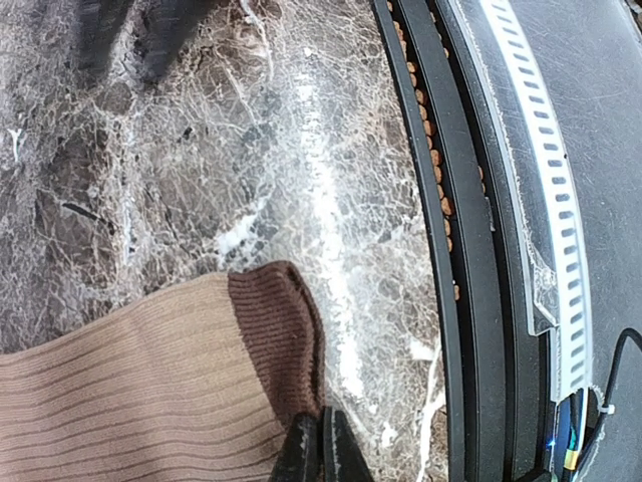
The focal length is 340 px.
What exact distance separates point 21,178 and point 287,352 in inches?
5.12

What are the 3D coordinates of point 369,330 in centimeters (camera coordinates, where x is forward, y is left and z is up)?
(13.7, -2.3, -3.6)

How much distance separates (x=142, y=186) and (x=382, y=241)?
0.100 m

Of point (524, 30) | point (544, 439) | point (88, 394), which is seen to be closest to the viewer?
point (88, 394)

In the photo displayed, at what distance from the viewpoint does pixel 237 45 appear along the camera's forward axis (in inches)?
5.33

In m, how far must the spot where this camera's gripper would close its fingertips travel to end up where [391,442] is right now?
0.065

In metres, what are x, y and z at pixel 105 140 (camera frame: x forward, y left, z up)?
(0.118, 0.084, 0.041)

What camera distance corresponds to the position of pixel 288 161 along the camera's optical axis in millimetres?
136

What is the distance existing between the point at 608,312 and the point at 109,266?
300 mm

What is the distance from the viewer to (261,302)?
0.116 m

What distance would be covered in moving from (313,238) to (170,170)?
0.205ft

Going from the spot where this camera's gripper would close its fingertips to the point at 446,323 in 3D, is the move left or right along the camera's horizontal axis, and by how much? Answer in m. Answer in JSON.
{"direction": "right", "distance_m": 0.059}

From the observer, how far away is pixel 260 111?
135 mm

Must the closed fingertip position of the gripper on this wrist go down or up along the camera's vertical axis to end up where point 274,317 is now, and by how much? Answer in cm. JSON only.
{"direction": "up", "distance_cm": 2.8}

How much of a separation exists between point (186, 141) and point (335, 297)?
3.39 inches

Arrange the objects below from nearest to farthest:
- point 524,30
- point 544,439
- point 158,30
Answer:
point 158,30
point 544,439
point 524,30

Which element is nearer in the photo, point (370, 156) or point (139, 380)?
point (139, 380)

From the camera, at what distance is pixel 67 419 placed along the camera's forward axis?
0.100m

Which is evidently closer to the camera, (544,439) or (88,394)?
(88,394)

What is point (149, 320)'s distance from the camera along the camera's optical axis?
4.49 inches

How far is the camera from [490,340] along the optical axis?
6.01 inches

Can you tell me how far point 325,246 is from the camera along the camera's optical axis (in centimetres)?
13.6

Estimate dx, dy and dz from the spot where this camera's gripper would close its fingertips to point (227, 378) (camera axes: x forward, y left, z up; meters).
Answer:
(0.021, 0.033, 0.006)

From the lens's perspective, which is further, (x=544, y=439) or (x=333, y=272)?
(x=544, y=439)

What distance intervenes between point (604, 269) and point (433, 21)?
0.203 m

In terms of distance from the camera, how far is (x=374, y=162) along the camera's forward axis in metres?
0.146

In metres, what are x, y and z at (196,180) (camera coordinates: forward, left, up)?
(0.126, 0.045, 0.024)
